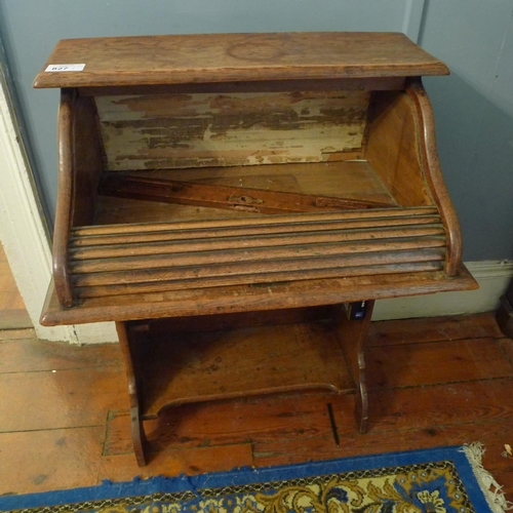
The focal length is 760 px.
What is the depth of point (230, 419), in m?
1.745
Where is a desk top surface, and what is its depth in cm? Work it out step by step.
Pixel: (234, 60)
Opposite edges: (46, 63), (437, 60)
Size in the image = sqrt((437 - 46)**2 + (63 - 60)**2) = 391 px
Real size ~ 66.4 cm
Depth = focal length * real size / size in the image = 760 * 66.4 / 391 = 129.1 cm
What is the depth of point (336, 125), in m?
1.552
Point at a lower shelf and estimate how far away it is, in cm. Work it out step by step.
Pixel: (236, 372)
Opposite edges: (137, 370), (343, 356)
Size in the image = sqrt((343 - 137)**2 + (370 - 356)**2) = 206 px
Real size ~ 46.1 cm
Depth = focal length * real size / size in the image = 760 * 46.1 / 206 = 170.1 cm
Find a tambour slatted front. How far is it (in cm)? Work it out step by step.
Pixel: (254, 250)
Opposite edges: (70, 263), (442, 238)
Size in the image = sqrt((442 - 70)**2 + (263 - 238)**2) = 373 px
Real size ~ 62.4 cm
Depth = focal length * real size / size in the image = 760 * 62.4 / 373 = 127.1 cm
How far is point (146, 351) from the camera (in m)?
1.729
